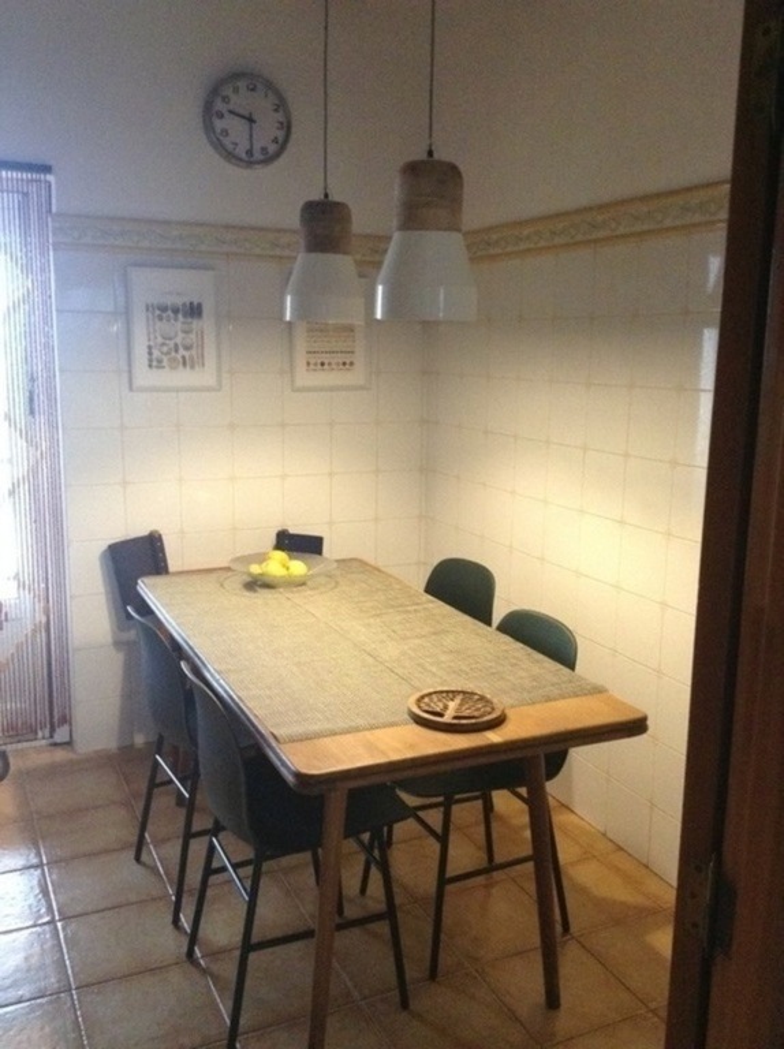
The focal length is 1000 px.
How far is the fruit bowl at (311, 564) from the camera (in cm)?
314.9
